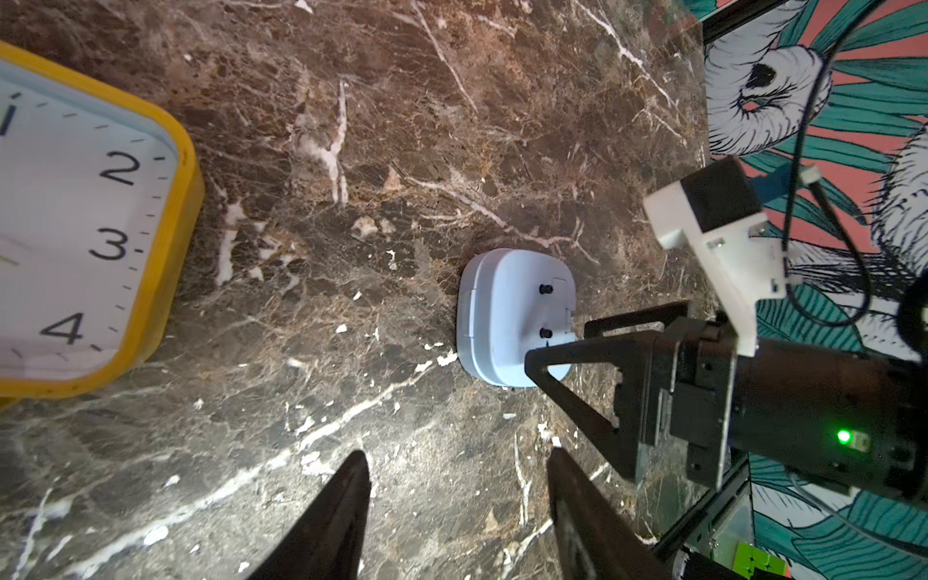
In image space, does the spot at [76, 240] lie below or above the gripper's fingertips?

Above.

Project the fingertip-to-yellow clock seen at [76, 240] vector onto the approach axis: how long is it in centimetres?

~4.3 centimeters.

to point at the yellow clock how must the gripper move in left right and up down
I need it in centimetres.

Left by 13.0 centimeters / up by 5.0 centimeters.

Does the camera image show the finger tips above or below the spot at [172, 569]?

Above.

